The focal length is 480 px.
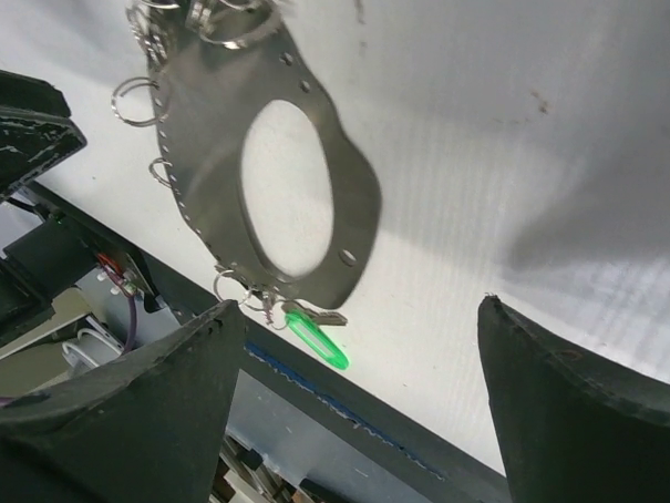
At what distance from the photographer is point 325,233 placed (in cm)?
20.4

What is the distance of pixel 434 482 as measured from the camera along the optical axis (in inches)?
12.96

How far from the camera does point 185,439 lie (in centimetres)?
10.1

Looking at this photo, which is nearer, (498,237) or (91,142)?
(498,237)

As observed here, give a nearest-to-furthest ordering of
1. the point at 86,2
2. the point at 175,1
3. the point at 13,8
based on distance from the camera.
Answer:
1. the point at 175,1
2. the point at 86,2
3. the point at 13,8

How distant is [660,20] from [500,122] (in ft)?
0.132

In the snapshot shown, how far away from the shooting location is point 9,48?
29.4 centimetres

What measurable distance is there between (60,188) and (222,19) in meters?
0.343

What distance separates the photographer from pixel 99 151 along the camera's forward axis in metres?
0.313

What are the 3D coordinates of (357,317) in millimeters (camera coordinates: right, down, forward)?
(11, 33, 237)

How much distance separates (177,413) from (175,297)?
1.176ft

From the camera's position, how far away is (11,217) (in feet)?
1.697

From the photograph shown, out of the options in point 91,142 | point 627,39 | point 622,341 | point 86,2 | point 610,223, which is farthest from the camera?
point 91,142

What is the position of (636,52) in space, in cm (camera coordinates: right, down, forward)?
(5.8, -3.8, 8.8)

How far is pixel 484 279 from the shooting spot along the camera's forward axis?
0.159 m

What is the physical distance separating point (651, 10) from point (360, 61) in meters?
0.072

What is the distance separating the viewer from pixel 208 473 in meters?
0.116

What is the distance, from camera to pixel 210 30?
16.5 centimetres

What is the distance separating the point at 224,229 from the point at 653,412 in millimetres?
226

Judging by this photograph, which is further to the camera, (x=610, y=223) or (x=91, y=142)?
(x=91, y=142)

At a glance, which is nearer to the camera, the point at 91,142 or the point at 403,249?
the point at 403,249

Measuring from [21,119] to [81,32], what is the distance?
7.6 centimetres

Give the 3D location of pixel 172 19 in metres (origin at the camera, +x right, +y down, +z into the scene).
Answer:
(-0.058, -0.083, 0.174)
